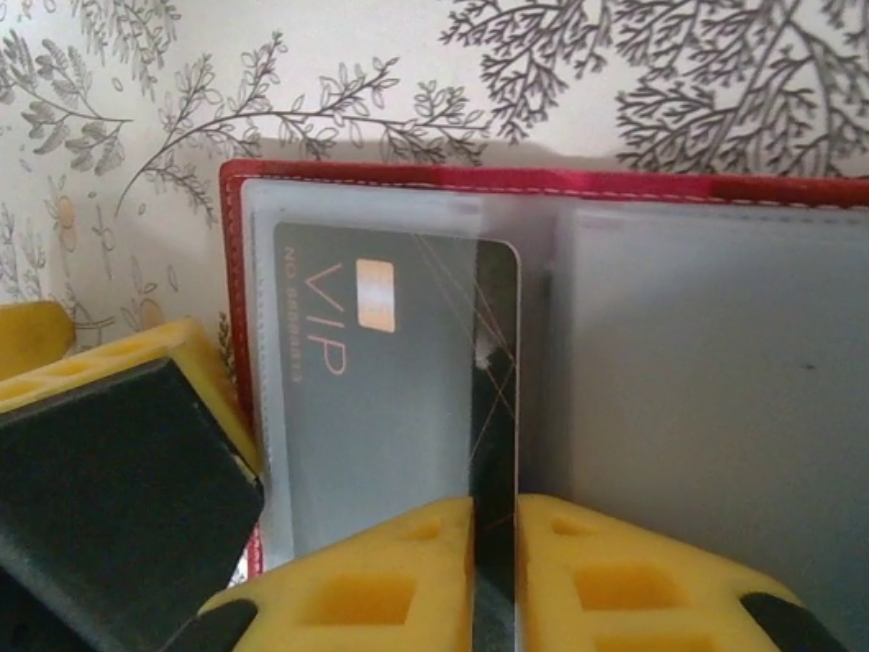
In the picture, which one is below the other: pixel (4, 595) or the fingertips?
pixel (4, 595)

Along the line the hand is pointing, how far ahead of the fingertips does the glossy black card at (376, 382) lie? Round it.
about 3cm

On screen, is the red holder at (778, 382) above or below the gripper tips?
above

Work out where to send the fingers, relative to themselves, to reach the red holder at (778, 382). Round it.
3cm to the right, 3cm up, 1cm back

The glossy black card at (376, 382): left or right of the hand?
left

